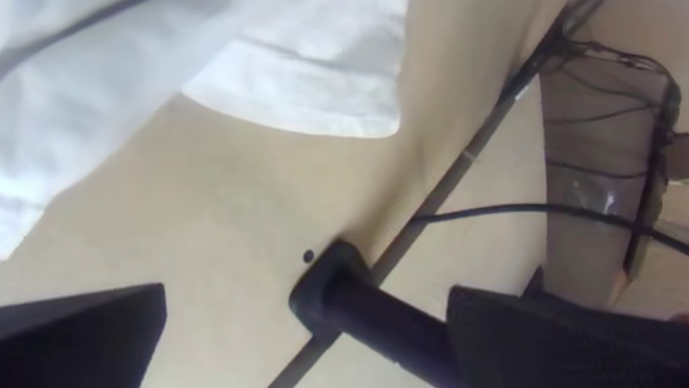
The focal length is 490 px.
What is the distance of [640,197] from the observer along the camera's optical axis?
0.745 m

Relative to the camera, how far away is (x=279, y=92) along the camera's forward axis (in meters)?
0.190

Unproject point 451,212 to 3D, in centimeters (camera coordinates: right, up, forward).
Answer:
(7.2, -1.3, 32.0)

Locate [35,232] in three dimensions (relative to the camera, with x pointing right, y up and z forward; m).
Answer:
(-0.099, -0.013, 0.134)

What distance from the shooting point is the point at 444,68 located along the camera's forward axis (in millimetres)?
268

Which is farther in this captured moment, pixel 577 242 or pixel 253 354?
pixel 577 242

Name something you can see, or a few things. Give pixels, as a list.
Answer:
- white-looking shirt (87, 27)

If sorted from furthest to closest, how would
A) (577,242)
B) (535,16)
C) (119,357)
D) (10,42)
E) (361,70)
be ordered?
(577,242)
(535,16)
(361,70)
(10,42)
(119,357)

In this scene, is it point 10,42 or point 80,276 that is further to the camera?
point 80,276

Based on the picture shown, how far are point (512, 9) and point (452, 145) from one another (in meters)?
0.114

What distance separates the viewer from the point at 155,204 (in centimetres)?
16.5

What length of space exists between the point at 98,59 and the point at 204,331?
5.15 inches

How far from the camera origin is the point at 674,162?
82.9 cm

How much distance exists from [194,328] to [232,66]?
109 mm

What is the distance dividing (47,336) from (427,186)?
249mm

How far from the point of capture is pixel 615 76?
28.46 inches

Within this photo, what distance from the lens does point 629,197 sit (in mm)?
732

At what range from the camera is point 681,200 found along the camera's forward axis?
2.147m
